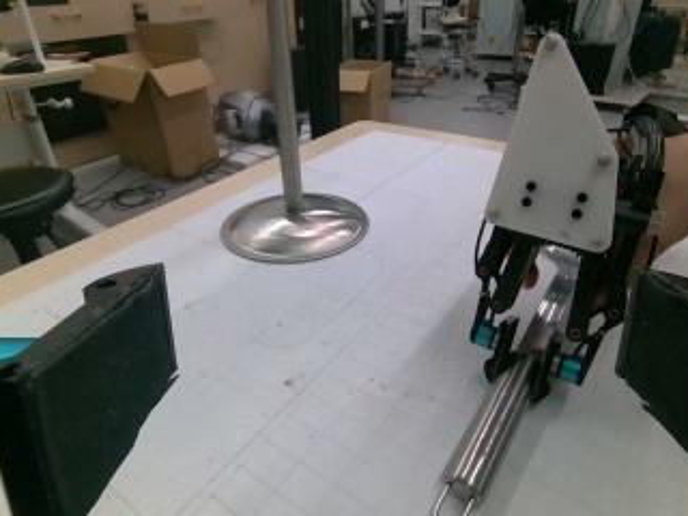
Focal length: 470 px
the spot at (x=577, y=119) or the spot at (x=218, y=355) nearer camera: the spot at (x=577, y=119)
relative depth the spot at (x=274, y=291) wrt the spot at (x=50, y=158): -1316mm
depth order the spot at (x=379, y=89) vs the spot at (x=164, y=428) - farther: the spot at (x=379, y=89)
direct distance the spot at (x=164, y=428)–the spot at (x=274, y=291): 143mm
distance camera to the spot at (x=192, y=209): 529mm
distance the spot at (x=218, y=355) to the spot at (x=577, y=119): 252mm
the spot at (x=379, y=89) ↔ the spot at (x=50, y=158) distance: 1843mm
